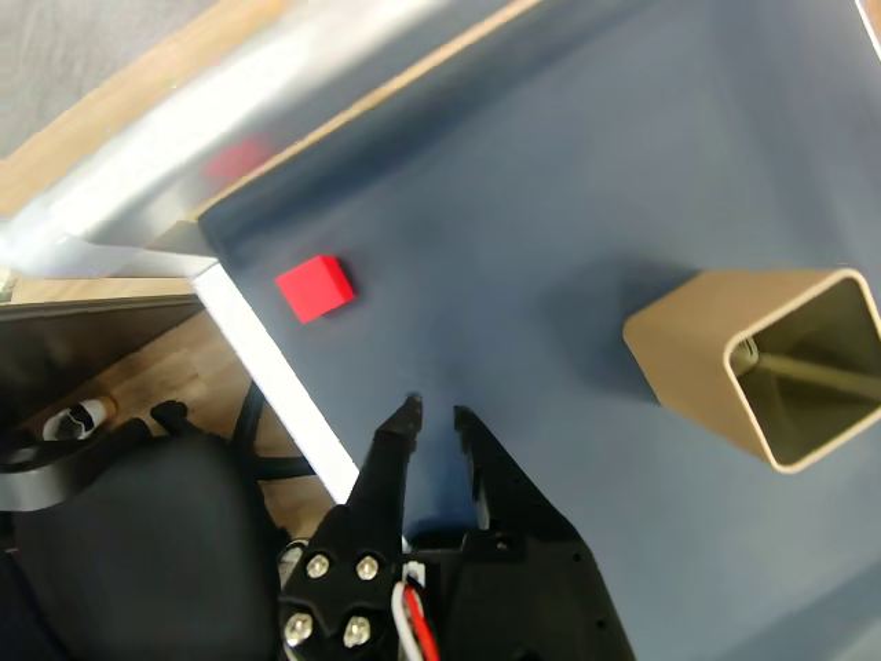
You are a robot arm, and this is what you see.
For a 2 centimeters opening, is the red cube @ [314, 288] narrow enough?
no
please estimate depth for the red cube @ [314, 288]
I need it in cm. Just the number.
19.1
